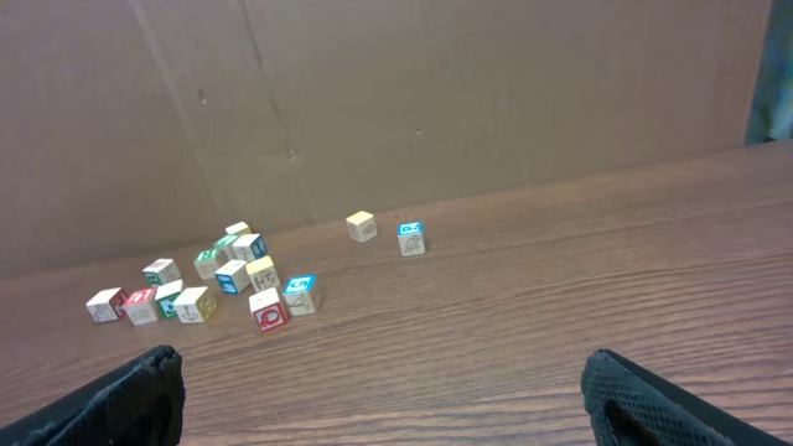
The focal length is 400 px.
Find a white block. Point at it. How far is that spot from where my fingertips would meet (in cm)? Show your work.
Where the fingertips would meet: pixel (392, 368), depth ≈ 9.5 cm
White block: pixel (411, 229), depth ≈ 48.2 cm
Forward = object depth - fingertip depth = 48.2 - 9.5 = 38.7 cm
Right of the fingertips ≈ 2.3 cm
Down from the fingertips ≈ -2.4 cm
Total distance = √(forward² + right² + down²) = √(38.7² + 2.3² + (-2.4)²) = 38.8 cm
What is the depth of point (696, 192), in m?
0.48
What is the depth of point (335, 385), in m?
0.34
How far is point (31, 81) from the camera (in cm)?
56.7
